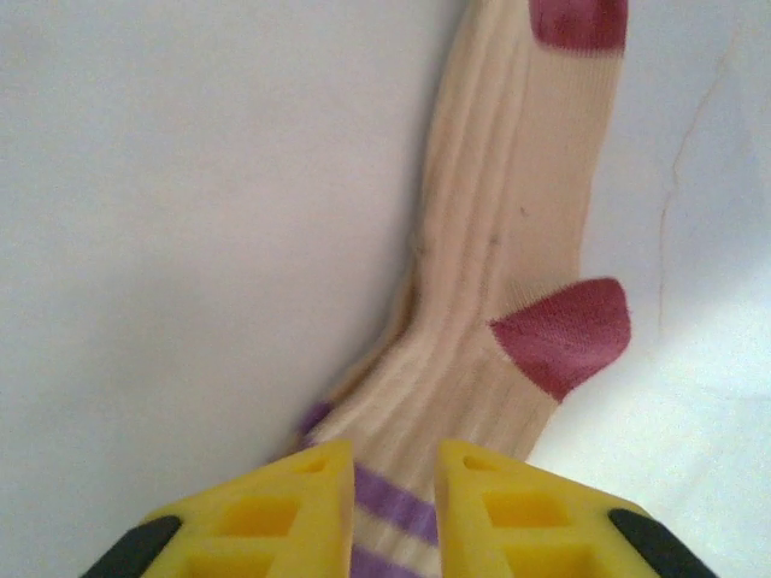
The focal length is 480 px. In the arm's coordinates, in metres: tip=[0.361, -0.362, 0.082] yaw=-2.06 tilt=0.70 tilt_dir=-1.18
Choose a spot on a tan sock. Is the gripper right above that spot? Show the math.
Tan sock: pixel (523, 107)
Going straight down, the gripper lands at: (302, 414)
Offset right in the image ≈ 0.089 m
Offset up in the image ≈ 0.113 m
Image right, in the arm's axes = (cos(yaw), sin(yaw)) = (cos(-2.06), sin(-2.06)) = (-0.470, -0.883)
Image up, in the arm's axes = (-sin(yaw), cos(yaw)) = (0.883, -0.470)
Move = offset right * image right + offset up * image up = 0.089 * (-0.470, -0.883) + 0.113 * (0.883, -0.470) = (0.058, -0.132) m
New position = tip + move = (0.361, -0.362) + (0.058, -0.132) = (0.419, -0.494) m
Distance to move = sqrt(0.058^2 + (-0.132)^2) = 0.144 m
Lined up (within 0.02 m)? 0.144 >= 0.02, so no
